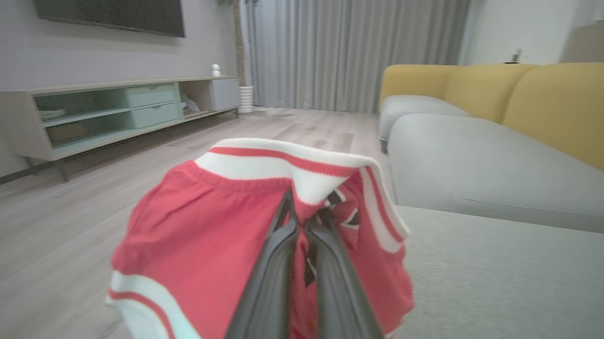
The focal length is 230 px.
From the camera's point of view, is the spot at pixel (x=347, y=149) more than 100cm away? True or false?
True
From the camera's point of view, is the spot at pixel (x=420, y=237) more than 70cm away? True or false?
False
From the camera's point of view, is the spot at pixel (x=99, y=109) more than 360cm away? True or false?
False
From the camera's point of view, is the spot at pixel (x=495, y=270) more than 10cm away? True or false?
True
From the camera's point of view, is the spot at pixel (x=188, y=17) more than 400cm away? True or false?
False
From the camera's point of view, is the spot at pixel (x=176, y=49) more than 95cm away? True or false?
True
